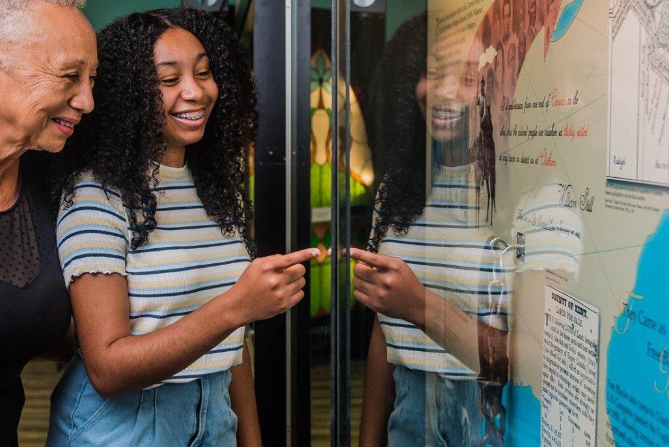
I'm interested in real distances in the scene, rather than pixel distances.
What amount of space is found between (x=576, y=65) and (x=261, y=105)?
207 cm

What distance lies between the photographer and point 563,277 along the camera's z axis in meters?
0.64

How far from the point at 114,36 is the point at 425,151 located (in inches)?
33.1

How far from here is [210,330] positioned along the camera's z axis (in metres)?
1.34

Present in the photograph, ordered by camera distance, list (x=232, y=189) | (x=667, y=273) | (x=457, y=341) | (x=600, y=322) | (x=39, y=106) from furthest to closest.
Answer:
(x=232, y=189), (x=39, y=106), (x=457, y=341), (x=600, y=322), (x=667, y=273)

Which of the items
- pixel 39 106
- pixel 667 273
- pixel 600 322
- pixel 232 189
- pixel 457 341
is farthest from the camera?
pixel 232 189

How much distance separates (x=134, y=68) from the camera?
5.16 ft

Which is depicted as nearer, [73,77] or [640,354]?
[640,354]

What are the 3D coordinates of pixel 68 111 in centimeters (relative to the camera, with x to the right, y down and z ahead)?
(-42, -17, 137)

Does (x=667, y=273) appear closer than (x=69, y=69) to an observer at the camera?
Yes

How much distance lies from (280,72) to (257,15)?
7.6 inches

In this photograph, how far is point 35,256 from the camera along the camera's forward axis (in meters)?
1.41

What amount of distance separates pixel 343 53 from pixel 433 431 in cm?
59

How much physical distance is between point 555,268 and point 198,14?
4.11 feet

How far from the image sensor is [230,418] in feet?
5.36

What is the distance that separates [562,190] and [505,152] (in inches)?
5.4

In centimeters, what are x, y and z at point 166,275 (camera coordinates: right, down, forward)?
(-28, 9, 149)

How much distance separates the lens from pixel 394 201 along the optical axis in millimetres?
1140

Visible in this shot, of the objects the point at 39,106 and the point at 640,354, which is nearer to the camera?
the point at 640,354

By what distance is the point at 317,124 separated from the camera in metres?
1.97

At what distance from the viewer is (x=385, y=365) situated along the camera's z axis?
1.21 m

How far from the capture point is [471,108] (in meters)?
0.84

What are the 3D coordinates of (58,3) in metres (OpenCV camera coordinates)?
(-0.43, -0.35, 1.37)
